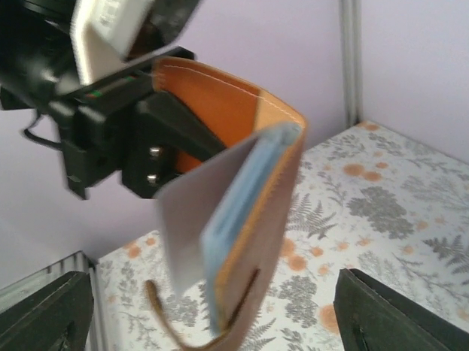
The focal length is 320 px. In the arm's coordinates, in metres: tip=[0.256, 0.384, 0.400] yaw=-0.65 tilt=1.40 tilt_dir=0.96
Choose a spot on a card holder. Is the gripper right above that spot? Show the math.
Card holder: at (238, 110)
Going straight down, the gripper lands at: (216, 288)
Gap right in the image ≈ 0.013 m
Gap up in the image ≈ 0.083 m
Image right, in the arm's axes = (cos(yaw), sin(yaw)) = (cos(-0.65), sin(-0.65)) = (0.796, -0.605)
Image up, in the arm's axes = (-sin(yaw), cos(yaw)) = (0.605, 0.796)
Move = gap right · image right + gap up · image up = 0.013 · (0.796, -0.605) + 0.083 · (0.605, 0.796) = (0.061, 0.058) m
Target = tip + move = (0.256, 0.384) + (0.061, 0.058) = (0.317, 0.442) m
Length of the move = √(0.061² + 0.058²) = 0.084 m
Lined up (within 0.02 m)? 0.084 ≥ 0.02, so no
